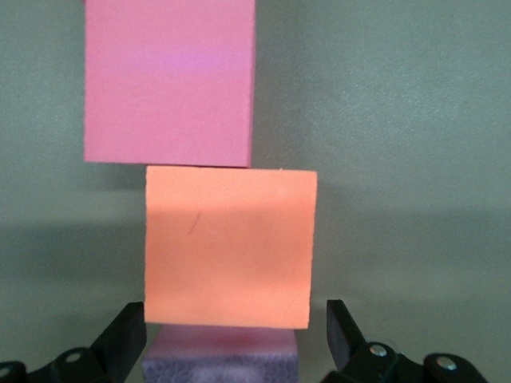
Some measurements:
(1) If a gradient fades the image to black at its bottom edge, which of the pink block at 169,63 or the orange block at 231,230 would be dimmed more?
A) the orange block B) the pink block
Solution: A)
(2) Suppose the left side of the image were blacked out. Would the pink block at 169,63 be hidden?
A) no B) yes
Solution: B)
